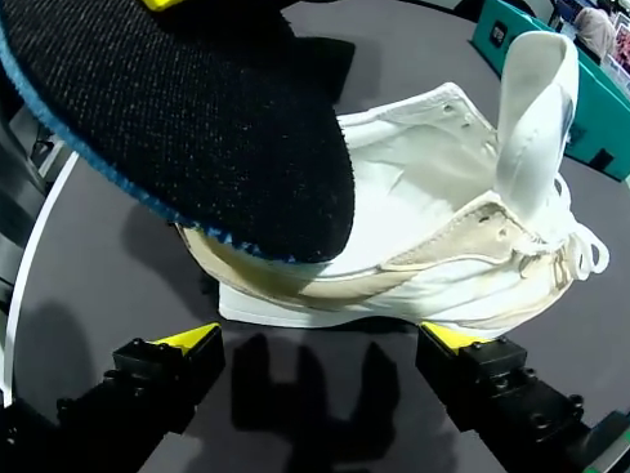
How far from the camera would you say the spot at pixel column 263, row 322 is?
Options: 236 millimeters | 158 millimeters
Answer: 158 millimeters
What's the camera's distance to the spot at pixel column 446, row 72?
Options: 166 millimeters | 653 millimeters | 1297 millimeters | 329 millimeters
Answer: 329 millimeters
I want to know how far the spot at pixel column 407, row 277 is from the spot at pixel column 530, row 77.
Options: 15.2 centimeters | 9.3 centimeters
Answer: 9.3 centimeters
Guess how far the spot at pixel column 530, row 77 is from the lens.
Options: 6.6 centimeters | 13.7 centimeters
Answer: 6.6 centimeters
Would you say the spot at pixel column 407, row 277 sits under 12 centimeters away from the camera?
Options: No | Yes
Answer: Yes
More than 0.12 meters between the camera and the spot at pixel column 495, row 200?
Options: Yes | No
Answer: No
